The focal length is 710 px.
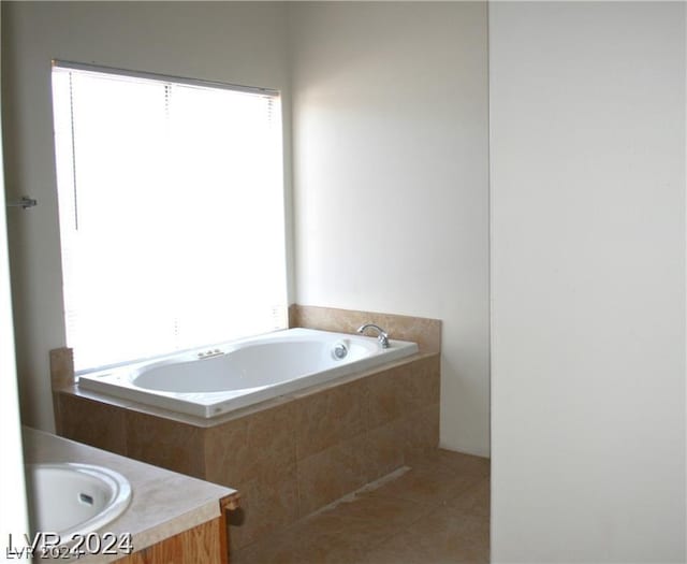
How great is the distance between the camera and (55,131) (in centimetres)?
325

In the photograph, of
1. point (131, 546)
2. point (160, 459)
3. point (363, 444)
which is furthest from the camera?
point (363, 444)

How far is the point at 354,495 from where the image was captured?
10.9 ft

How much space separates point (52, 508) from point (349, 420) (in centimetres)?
175

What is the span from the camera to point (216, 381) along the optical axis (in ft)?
12.4

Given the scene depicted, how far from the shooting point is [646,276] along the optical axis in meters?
1.45

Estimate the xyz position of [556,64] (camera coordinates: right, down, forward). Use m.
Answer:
(0.46, -0.46, 1.53)

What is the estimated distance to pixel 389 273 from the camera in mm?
4094

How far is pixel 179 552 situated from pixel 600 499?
35.6 inches

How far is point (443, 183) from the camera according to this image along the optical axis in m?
3.80

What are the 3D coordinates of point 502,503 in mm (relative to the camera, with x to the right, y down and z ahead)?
(374, 519, 1677)

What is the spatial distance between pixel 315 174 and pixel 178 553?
3.13 m

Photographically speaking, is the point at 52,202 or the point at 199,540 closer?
the point at 199,540

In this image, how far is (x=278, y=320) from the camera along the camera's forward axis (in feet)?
14.7

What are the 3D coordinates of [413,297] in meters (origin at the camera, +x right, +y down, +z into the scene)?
(0.39, 0.08, 4.00)

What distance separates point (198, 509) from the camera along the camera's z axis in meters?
1.52

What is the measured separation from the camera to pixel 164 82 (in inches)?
147

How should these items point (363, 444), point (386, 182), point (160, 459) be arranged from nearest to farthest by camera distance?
point (160, 459)
point (363, 444)
point (386, 182)

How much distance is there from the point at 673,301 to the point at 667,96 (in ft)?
1.32

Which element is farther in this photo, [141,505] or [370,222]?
[370,222]

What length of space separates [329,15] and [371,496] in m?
2.70

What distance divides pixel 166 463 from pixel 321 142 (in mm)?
2245

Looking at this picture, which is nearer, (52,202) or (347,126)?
(52,202)
